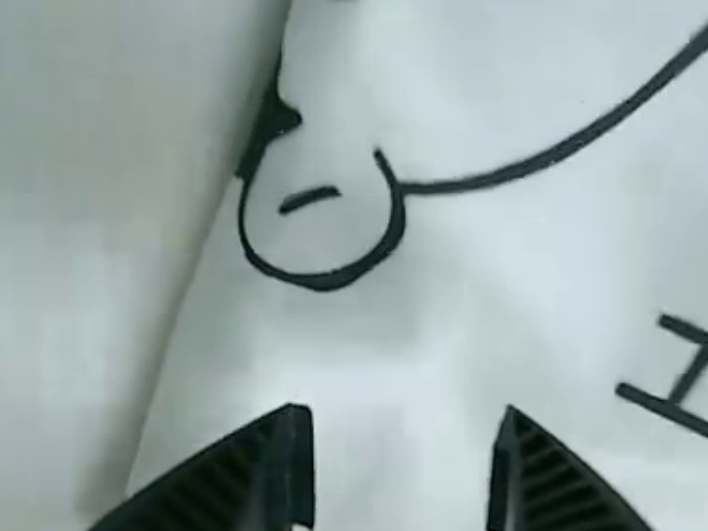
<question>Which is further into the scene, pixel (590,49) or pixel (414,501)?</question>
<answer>Pixel (414,501)</answer>
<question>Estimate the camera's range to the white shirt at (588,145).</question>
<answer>Around 6.0 in</answer>
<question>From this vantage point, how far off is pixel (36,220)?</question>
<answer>Around 5.9 in</answer>
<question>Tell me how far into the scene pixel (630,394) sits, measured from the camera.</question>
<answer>Around 6.6 in</answer>
